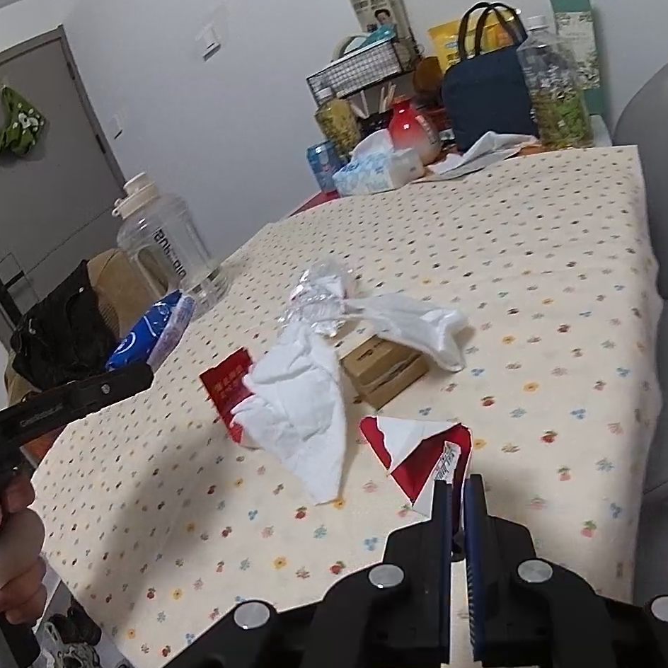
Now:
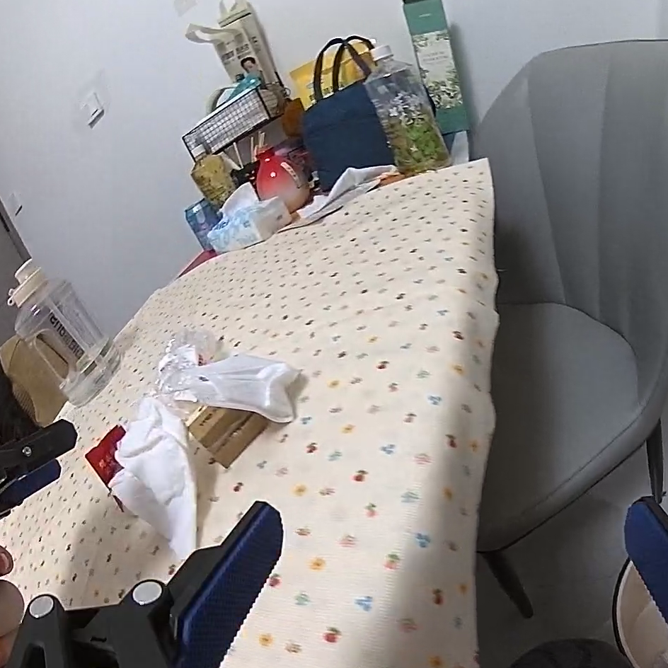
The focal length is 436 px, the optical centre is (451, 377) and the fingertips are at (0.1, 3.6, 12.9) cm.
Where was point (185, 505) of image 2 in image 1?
[330, 444]
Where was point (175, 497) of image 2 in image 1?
[318, 433]
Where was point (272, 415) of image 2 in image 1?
[443, 361]
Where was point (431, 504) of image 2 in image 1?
[623, 475]
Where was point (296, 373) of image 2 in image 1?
[466, 323]
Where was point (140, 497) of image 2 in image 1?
[272, 428]
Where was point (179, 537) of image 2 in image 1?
[319, 478]
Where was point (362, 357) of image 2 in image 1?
[538, 317]
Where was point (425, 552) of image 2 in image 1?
[617, 523]
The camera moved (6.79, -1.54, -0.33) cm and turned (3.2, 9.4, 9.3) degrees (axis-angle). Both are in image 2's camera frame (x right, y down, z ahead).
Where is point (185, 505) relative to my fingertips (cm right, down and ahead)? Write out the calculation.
Same point in image 1: (330, 444)
Lens distortion: too large to triangulate
Depth by eye ≈ 22.9 cm
Right of the camera ≈ -16.8 cm
Down from the camera ≈ 8.1 cm
From the fingertips = (right, down, depth) − fingertips = (-16.8, 8.1, 22.9) − (0.1, 3.6, 12.9) = (-16.9, 4.5, 10.0) cm
If I closed now, would that point be between the fingertips? no
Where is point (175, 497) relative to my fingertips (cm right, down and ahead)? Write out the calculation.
Same point in image 1: (318, 433)
Lens distortion: too large to triangulate
Depth by eye ≈ 23.1 cm
Right of the camera ≈ -17.7 cm
Down from the camera ≈ 7.7 cm
From the fingertips = (right, down, depth) − fingertips = (-17.7, 7.7, 23.1) − (0.1, 3.6, 12.9) = (-17.8, 4.1, 10.2) cm
If I closed now, would that point be between the fingertips? no
